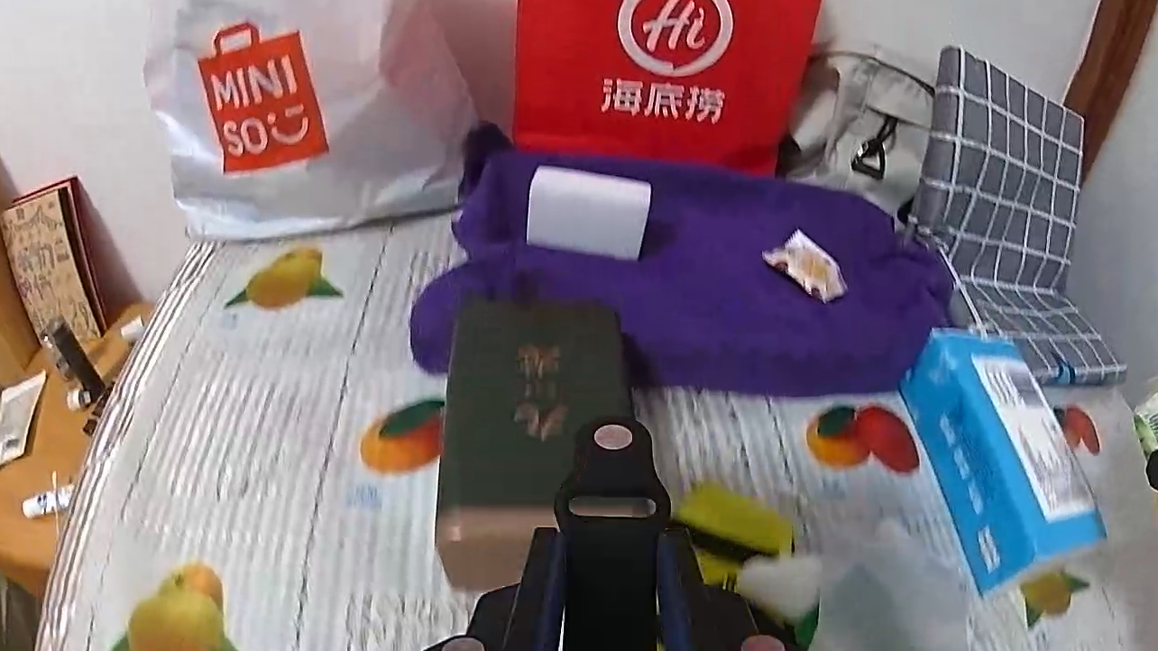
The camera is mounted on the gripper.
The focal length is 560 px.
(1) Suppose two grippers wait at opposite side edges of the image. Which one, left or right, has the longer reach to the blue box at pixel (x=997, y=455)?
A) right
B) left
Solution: B
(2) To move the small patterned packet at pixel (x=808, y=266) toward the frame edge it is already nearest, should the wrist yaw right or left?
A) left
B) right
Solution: A
